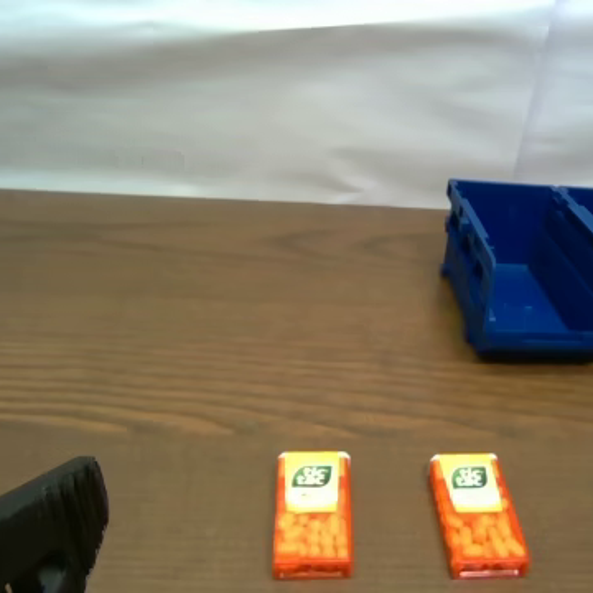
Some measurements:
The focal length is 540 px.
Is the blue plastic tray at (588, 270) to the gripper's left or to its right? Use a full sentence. Compared with the jaws, the blue plastic tray at (588, 270) is off to the right.
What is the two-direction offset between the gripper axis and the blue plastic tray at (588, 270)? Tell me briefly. Go 16 centimetres to the right and 8 centimetres down.
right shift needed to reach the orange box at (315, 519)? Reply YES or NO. NO
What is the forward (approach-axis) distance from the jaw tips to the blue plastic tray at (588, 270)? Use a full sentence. The fingertips would draw level with the blue plastic tray at (588, 270) after a forward move of 30 centimetres.
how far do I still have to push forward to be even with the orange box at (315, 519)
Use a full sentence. Ignoring sideways offset, the orange box at (315, 519) is ahead of the fingertips along the gripper's pointing direction by 11 centimetres.
